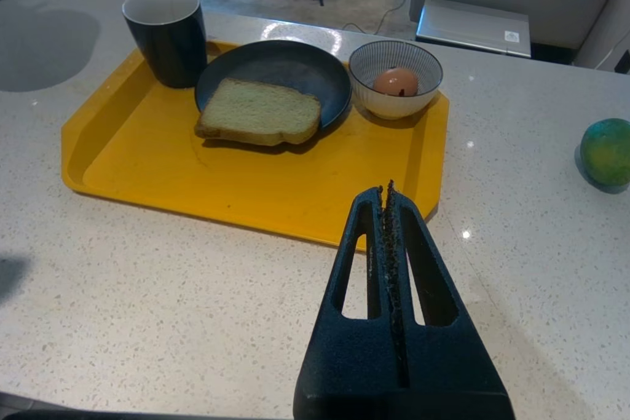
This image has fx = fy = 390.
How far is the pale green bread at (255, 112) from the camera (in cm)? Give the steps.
Physical size ~ 13.6 cm
Edges: (205, 107), (319, 120)
Size in pixels = sqrt((319 - 205)**2 + (120 - 107)**2) = 115 px
Distance from the camera = focal length * physical size / size in pixels = 390 * 13.6 / 115 = 46.1 cm
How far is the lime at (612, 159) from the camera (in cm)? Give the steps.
Physical size ~ 7.6 cm
Edges: (612, 118), (612, 185)
Size in pixels = 185 - 118 = 67 px
Distance from the camera = focal length * physical size / size in pixels = 390 * 7.6 / 67 = 44.2 cm
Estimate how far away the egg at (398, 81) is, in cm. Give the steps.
Physical size ~ 5.3 cm
Edges: (375, 79), (417, 83)
Size in pixels = sqrt((417 - 375)**2 + (83 - 79)**2) = 42 px
Distance from the camera = focal length * physical size / size in pixels = 390 * 5.3 / 42 = 49.2 cm
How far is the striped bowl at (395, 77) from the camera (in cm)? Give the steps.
Physical size ~ 11.3 cm
Edges: (353, 86), (442, 69)
Size in pixels = sqrt((442 - 353)**2 + (86 - 69)**2) = 91 px
Distance from the camera = focal length * physical size / size in pixels = 390 * 11.3 / 91 = 48.4 cm
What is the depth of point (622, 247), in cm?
41.7
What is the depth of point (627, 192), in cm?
46.0
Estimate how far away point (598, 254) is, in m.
0.41
